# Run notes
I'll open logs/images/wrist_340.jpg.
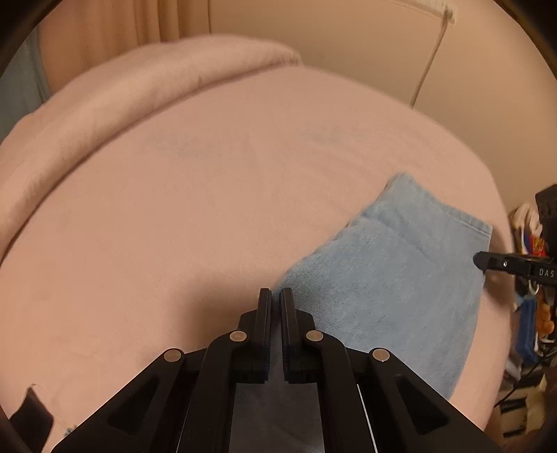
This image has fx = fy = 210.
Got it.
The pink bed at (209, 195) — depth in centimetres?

20 cm

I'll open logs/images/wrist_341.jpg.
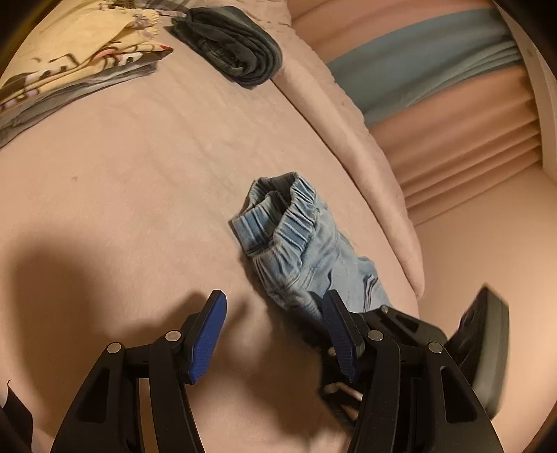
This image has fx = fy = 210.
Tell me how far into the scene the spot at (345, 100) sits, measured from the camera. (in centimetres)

97 cm

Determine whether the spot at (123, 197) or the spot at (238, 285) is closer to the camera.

the spot at (123, 197)

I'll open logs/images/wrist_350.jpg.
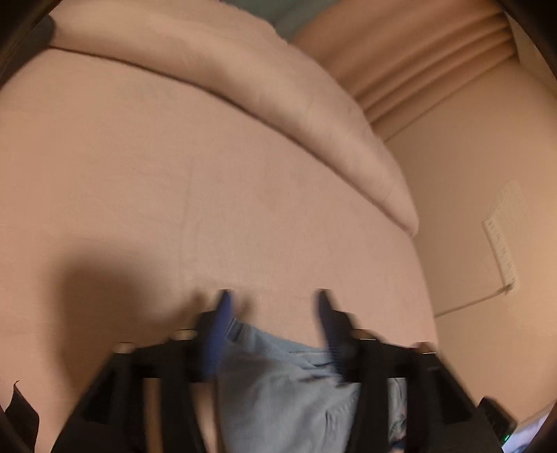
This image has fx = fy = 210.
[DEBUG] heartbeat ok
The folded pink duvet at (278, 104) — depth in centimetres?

28 cm

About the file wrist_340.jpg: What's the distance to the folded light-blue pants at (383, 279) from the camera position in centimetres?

14 cm

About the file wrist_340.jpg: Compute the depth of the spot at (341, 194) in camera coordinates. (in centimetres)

21 cm

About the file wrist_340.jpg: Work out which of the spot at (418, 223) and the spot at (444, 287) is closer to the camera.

the spot at (444, 287)

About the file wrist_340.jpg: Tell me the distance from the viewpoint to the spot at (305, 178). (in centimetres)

22 cm

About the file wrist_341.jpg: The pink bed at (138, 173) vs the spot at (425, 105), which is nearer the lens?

the pink bed at (138, 173)

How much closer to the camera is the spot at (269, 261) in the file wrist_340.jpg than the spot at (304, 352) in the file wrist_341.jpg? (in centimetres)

3 cm

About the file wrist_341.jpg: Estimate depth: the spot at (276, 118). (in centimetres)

39 cm

